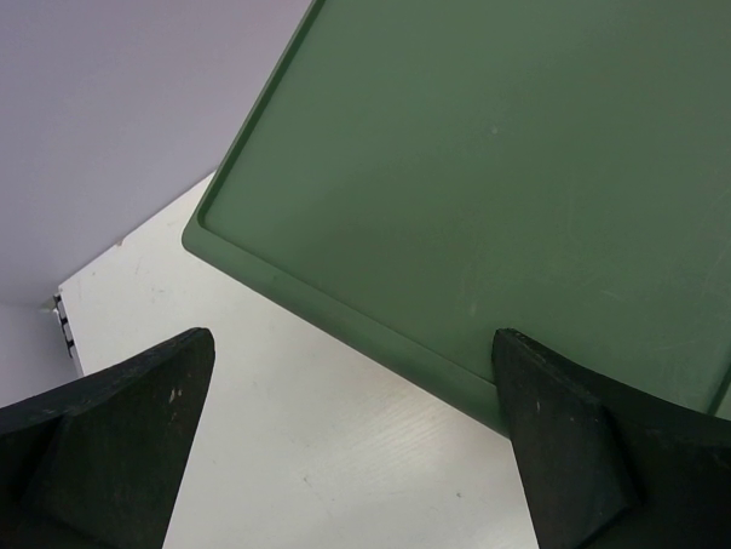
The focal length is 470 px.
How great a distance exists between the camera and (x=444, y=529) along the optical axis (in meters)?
0.337

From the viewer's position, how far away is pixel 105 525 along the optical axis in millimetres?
92

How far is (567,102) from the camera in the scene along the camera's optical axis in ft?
0.543

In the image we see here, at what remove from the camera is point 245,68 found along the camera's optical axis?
393 millimetres

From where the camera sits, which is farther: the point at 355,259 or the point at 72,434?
the point at 355,259

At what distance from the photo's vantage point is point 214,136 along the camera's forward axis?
43.8cm

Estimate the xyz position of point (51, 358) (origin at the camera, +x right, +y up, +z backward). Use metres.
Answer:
(-0.326, -0.087, -0.488)

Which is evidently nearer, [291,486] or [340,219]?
[340,219]

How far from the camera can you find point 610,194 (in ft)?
0.501

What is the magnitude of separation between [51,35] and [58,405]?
1.042 feet

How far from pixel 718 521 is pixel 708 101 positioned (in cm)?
14.3

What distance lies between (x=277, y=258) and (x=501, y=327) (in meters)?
0.089

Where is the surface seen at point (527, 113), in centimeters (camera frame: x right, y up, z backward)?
(5.8, 5.8, -16.9)

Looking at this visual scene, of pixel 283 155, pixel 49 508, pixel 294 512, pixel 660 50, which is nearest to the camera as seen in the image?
pixel 49 508

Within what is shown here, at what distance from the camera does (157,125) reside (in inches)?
15.71

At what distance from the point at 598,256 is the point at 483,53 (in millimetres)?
89

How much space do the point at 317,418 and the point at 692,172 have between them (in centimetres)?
31.7

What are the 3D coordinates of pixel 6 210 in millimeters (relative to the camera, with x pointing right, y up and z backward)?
(-301, 54, -397)

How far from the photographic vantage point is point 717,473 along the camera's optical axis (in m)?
0.052

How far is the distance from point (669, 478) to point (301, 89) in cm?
18.9

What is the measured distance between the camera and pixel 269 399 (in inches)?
15.91

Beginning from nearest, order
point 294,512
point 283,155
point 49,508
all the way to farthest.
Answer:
point 49,508 < point 283,155 < point 294,512

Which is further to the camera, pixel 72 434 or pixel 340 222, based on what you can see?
pixel 340 222
